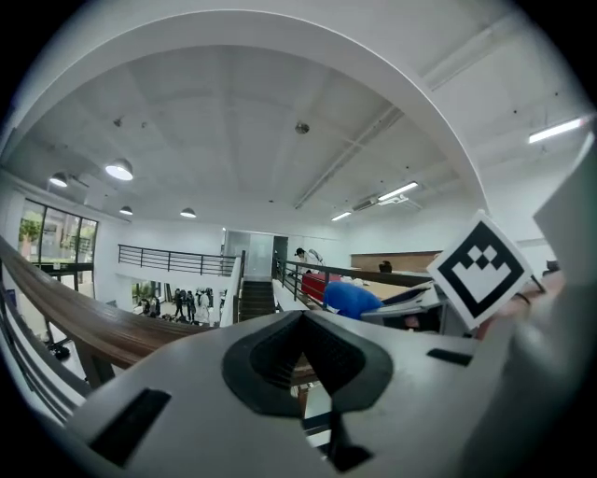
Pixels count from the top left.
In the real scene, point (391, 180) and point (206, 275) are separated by 740.7 centimetres, point to point.
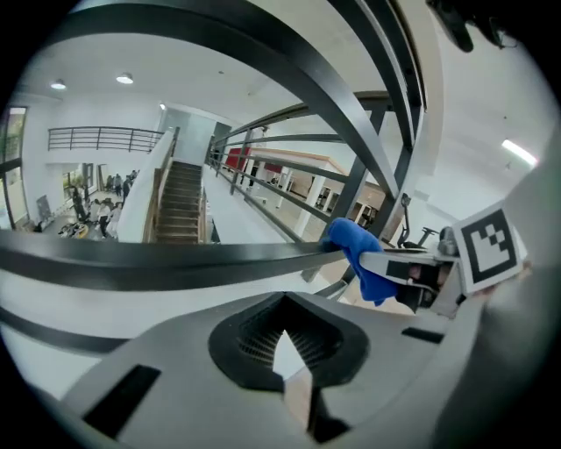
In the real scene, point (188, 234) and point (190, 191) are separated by 155.4 centimetres, point to point.
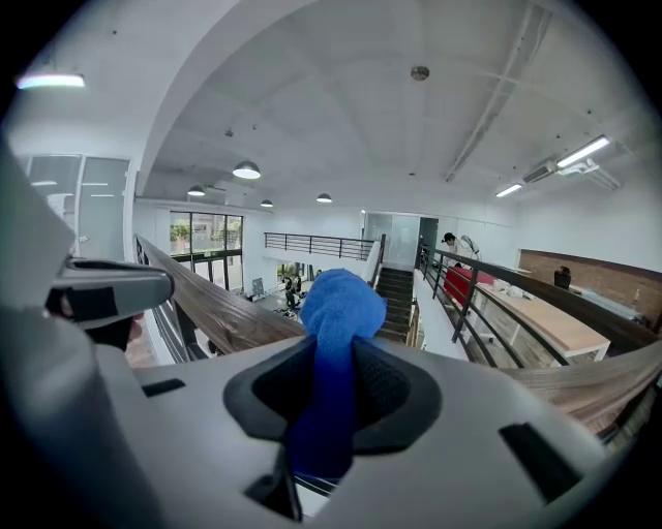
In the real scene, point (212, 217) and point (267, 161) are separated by 373.8 centimetres, point to point.
